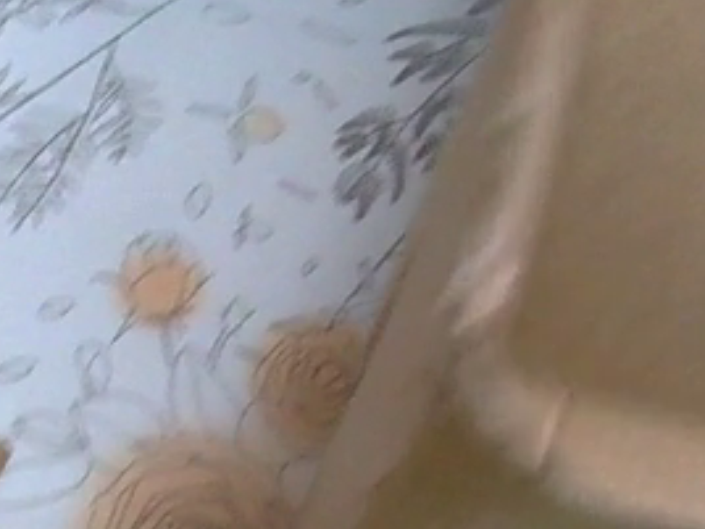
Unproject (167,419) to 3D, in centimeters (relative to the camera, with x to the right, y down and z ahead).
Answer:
(-3.5, 2.9, 18.9)

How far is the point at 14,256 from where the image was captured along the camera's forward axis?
0.656 ft

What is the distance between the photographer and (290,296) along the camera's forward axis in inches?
8.33

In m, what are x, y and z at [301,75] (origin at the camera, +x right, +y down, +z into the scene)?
(-0.012, -0.043, 0.245)

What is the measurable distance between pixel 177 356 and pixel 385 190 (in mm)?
64

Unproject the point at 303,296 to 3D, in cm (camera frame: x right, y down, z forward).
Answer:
(-1.0, 0.7, 21.2)

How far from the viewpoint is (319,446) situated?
194 millimetres

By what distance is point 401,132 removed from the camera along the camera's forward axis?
243 millimetres

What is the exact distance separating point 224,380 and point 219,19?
9.5cm

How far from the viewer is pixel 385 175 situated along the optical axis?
0.23 meters

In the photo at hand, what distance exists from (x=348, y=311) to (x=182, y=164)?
4.8cm

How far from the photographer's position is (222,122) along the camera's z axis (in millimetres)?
232

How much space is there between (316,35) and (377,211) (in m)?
0.05

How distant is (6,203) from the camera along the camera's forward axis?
206mm

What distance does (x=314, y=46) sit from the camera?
25.1cm

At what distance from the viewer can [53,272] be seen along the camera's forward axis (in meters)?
0.20
